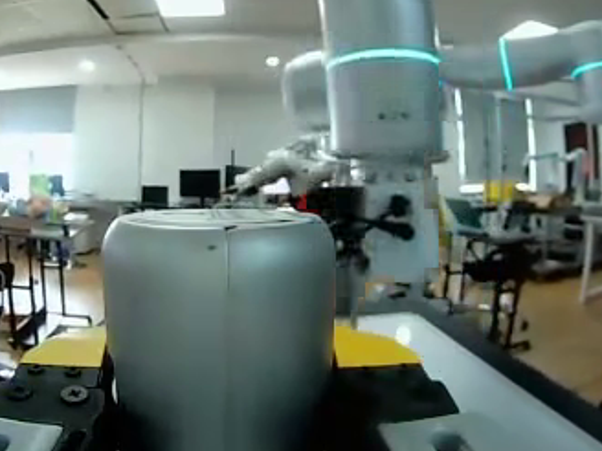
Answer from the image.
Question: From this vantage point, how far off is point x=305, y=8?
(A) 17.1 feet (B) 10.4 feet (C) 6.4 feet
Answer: (B) 10.4 feet

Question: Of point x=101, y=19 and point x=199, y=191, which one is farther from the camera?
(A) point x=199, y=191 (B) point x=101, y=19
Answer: (A) point x=199, y=191

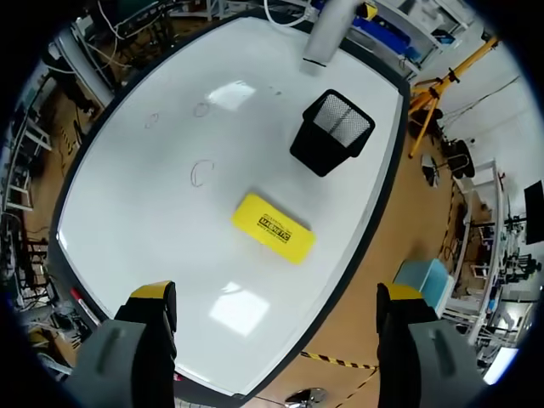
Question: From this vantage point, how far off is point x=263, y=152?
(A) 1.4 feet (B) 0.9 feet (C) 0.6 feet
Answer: (B) 0.9 feet

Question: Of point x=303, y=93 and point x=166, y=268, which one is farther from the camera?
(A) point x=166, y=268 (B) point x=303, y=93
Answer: (B) point x=303, y=93

